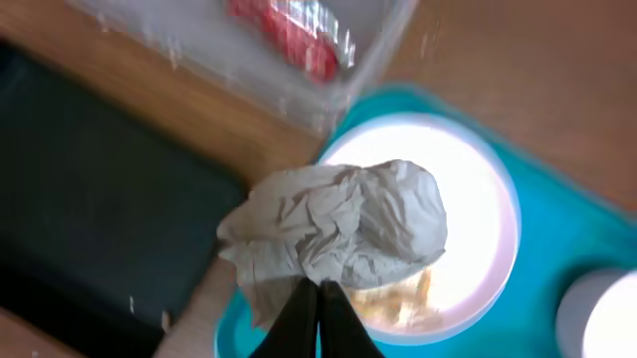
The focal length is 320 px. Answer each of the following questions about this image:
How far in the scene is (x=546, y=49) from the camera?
0.996 ft

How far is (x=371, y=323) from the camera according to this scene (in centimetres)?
27.4

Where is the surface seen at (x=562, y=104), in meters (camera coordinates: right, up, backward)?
(0.229, 0.071, -0.302)

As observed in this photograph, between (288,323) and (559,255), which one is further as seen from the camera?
(559,255)

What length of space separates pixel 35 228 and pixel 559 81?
1.661 feet

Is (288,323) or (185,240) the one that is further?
(185,240)

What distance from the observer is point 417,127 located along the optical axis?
0.278m

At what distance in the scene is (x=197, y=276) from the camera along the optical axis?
11.39 inches

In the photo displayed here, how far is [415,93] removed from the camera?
0.300 metres

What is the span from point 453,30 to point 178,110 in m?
0.269

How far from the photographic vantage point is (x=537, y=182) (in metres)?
0.290

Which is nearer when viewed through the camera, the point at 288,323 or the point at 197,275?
the point at 288,323

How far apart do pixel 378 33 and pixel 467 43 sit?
8.5 centimetres

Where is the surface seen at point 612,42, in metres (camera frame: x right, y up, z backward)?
(0.278, 0.131, -0.304)

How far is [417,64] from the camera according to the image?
0.992 ft

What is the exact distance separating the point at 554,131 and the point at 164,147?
364 millimetres

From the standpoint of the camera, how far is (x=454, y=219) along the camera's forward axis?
29.0 cm

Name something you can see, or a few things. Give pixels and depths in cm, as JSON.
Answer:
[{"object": "red-silver wrapper", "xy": [294, 35], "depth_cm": 29.6}, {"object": "crumpled white tissue", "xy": [338, 234], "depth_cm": 10.2}]
